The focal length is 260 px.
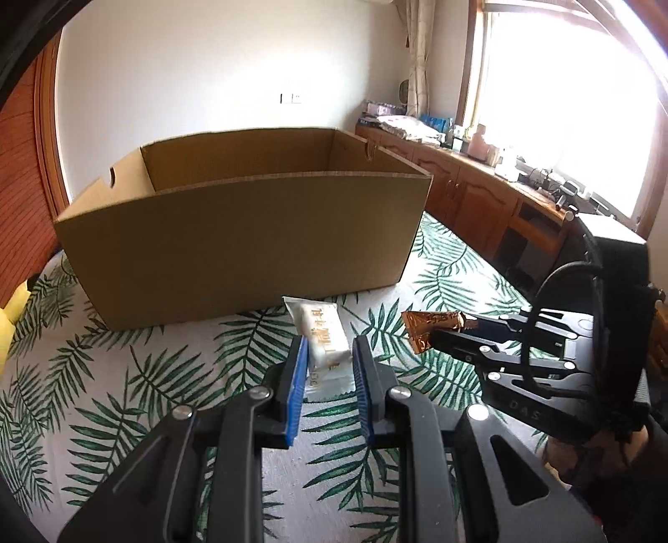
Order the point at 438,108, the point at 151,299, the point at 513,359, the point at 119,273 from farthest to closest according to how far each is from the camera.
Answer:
1. the point at 438,108
2. the point at 151,299
3. the point at 119,273
4. the point at 513,359

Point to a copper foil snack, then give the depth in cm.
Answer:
(426,330), 18.1 cm

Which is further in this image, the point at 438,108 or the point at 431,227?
the point at 438,108

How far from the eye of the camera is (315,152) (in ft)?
1.17

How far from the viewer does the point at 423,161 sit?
138.4 cm

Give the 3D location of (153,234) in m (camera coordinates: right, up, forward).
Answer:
(-0.116, 0.028, 0.136)

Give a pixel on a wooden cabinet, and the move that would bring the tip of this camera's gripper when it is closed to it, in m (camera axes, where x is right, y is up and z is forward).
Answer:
(480, 196), offset (0.748, 0.443, 0.961)

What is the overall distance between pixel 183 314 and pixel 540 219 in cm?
128.6

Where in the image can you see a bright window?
[564,105]

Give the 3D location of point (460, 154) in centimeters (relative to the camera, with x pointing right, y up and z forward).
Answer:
(77.9, 74.8, 129.0)

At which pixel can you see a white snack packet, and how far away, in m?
(324, 334), 0.123 m

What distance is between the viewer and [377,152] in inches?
10.08

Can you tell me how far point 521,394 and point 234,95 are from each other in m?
2.03

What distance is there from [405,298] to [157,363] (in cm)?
23.7

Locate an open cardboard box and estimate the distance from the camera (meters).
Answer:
[251,234], 0.166 meters

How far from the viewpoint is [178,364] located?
0.547ft

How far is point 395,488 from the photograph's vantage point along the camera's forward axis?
11.7 cm

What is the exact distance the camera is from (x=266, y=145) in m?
0.33

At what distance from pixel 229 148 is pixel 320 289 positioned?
0.25 metres

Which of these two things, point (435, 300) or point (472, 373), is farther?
point (435, 300)

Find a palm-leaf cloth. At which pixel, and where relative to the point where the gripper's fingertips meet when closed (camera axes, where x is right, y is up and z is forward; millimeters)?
(125, 376), offset (-166, -44, 15)

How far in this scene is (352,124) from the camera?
190.3cm

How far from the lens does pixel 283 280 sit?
0.21m
